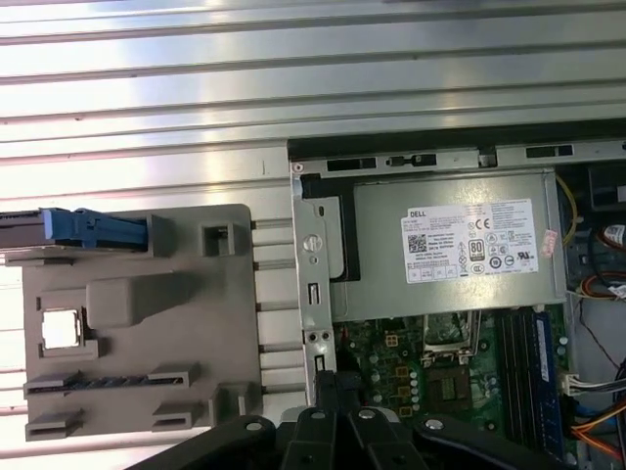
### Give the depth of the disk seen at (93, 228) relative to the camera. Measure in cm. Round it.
25cm

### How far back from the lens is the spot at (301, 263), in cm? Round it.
21cm

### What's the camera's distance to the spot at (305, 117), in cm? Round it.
38cm

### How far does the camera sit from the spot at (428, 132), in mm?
211mm

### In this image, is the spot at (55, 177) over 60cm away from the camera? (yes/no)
No

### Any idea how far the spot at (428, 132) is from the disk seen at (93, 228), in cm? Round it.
21cm

